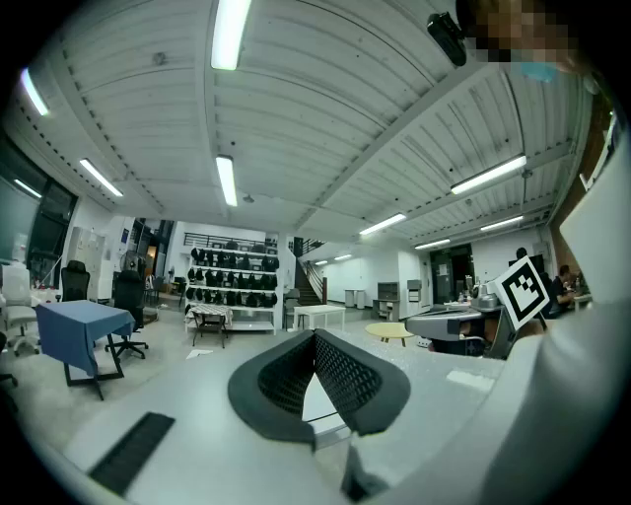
Quick sanity check: the point at [229, 338] more than 4 m out from the camera? Yes or no? -> No.
Say which is more distant from the camera: the point at [377, 255] or the point at [365, 173]. -> The point at [377, 255].
dist the point at [377, 255] to the point at [229, 338]? -> 5.20 m.
What is the depth value of the point at [406, 153]? -> 1.63 m.
How far from the camera would you say the point at [305, 210] is? -> 3.47 m.
